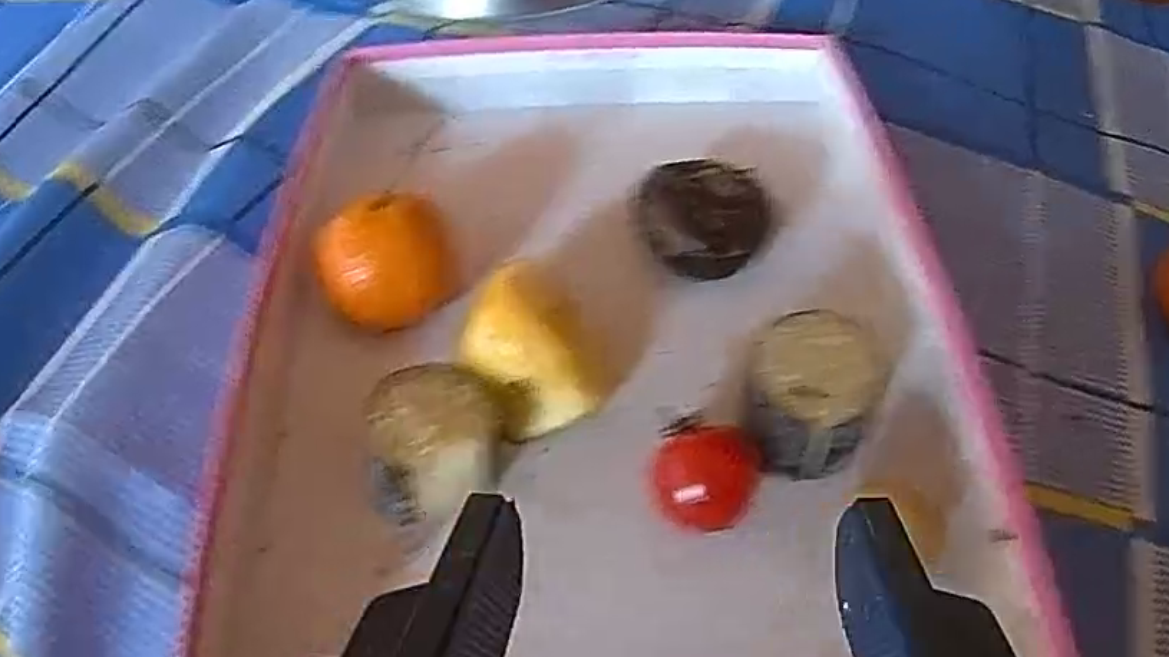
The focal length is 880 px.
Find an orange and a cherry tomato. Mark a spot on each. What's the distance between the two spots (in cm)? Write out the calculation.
Orange: pixel (382, 260), depth ≈ 23.6 cm
Cherry tomato: pixel (709, 466), depth ≈ 20.1 cm
Gap in the image plane ≈ 10.1 cm
Depth gap = 23.6 - 20.1 = 3.5 cm
Straight-line distance = sqrt(gap in the image plane^2 + depth gap^2) = sqrt(10.1^2 + 3.5^2) = 10.7 cm
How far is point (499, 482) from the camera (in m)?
0.220
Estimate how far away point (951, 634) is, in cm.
8.6
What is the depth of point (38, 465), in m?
0.194
